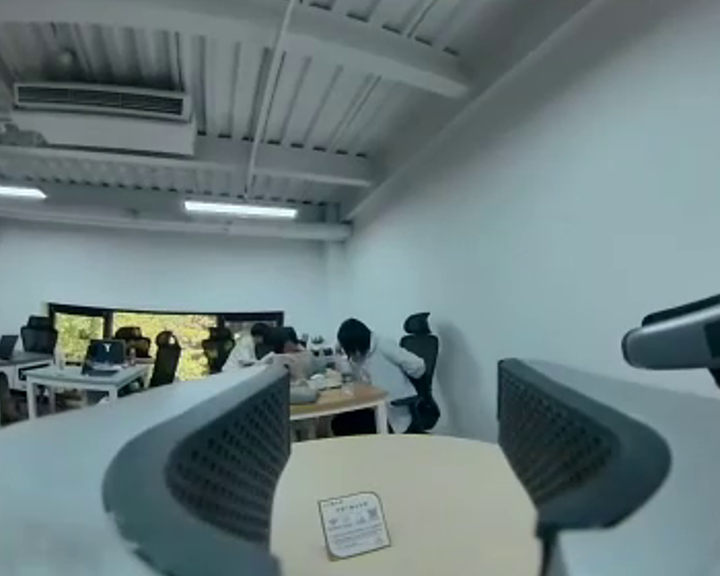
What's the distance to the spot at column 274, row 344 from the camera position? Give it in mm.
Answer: 2742 mm
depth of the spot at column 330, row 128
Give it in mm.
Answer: 2607 mm
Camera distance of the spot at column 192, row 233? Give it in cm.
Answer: 408.7 cm
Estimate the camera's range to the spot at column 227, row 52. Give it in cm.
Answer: 161.6 cm
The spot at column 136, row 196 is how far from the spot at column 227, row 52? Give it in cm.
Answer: 280.7 cm
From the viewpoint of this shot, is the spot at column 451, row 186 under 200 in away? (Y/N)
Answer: Y
